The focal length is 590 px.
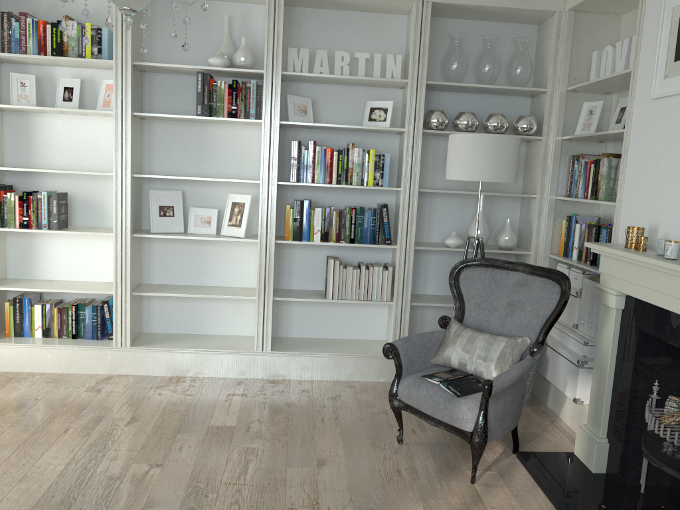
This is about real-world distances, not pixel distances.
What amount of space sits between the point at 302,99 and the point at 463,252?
5.48 ft

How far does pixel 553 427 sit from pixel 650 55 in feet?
7.14

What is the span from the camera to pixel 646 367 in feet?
9.21

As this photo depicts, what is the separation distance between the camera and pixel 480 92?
4316mm

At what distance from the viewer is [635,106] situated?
3.09 meters

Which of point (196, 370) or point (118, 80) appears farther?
point (196, 370)

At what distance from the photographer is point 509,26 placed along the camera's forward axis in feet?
14.2

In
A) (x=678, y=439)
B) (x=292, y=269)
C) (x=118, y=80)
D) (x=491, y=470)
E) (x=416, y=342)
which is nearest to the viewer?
(x=678, y=439)

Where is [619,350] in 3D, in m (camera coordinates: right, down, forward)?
(1.39, 0.47, 2.92)

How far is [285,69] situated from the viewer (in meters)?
4.26

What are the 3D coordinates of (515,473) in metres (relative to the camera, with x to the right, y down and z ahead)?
(0.90, 1.12, 3.01)

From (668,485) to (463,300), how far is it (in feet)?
4.50

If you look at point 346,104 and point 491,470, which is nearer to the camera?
point 491,470

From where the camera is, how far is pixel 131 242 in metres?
4.00

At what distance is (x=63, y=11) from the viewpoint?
1868 millimetres

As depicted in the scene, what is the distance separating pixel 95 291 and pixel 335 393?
5.87 ft

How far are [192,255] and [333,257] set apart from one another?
41.7 inches

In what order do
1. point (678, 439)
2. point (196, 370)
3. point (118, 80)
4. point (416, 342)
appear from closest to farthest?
point (678, 439) < point (416, 342) < point (118, 80) < point (196, 370)

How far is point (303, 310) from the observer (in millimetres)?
4526

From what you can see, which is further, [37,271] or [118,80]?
[37,271]

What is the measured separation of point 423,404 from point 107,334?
98.5 inches

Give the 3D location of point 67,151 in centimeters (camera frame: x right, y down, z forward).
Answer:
(-196, -74, 424)

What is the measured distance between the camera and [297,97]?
4091mm
